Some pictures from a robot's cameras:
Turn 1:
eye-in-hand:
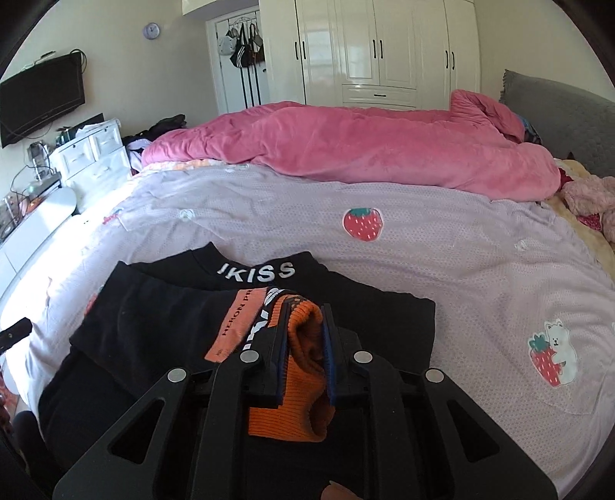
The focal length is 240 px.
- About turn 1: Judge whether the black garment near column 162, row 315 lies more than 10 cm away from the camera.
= yes
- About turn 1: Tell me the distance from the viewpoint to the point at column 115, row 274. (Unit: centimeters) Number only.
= 25.5
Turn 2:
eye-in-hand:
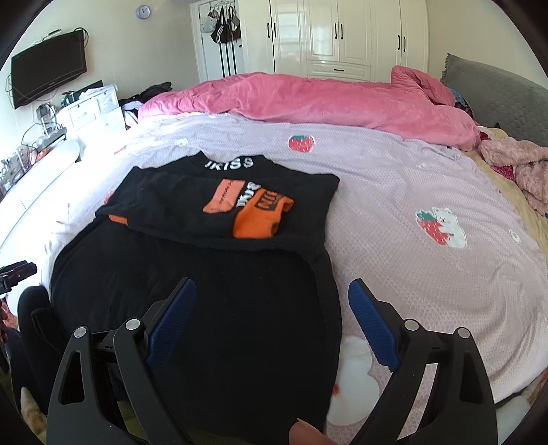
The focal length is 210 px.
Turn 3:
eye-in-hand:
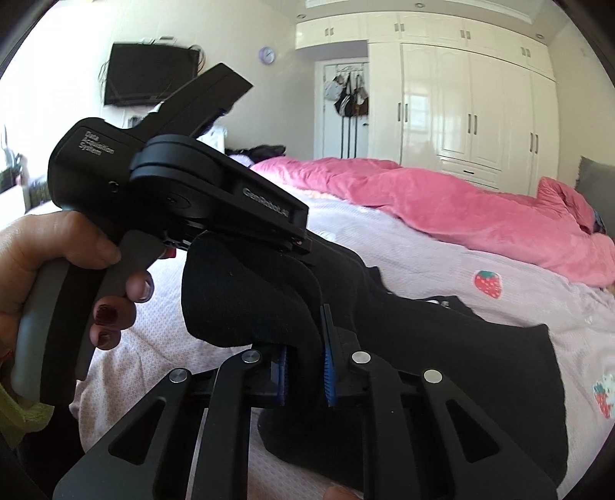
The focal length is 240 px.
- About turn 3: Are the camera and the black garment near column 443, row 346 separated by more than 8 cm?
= yes
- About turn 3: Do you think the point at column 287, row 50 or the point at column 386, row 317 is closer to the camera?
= point at column 386, row 317
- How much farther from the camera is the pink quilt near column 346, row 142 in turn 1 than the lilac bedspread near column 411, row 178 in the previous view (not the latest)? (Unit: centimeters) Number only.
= 9.5
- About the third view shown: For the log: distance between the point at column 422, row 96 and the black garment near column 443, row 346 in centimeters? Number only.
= 273.7
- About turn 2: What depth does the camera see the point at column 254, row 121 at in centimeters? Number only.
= 56.6
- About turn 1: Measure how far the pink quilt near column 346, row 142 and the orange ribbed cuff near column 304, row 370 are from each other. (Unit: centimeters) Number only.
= 42.1
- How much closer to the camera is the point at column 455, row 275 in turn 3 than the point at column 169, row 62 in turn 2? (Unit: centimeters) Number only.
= 164.8
